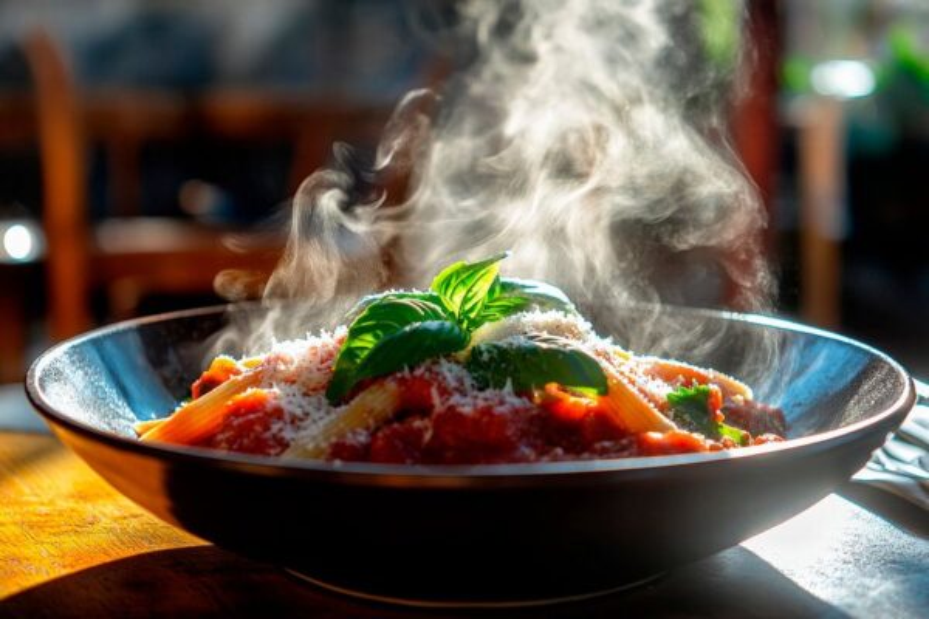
If you measured from the camera, how much farther would the penne pasta near column 202, row 412 be than the dark ceramic bowl near column 473, row 500?
(1) 0.123 m
(2) 0.229 m
1
what's the gap in depth from the bowl rim near column 459, row 471 to the green leaf garnish near column 452, row 328
(1) 0.049 m
(2) 0.093 m
(3) 0.025 m
(4) 0.013 m
2
Which object, the pasta dish or the spot at pixel column 394, row 488, has more distance to the camera?
(1) the spot at pixel column 394, row 488
(2) the pasta dish
2
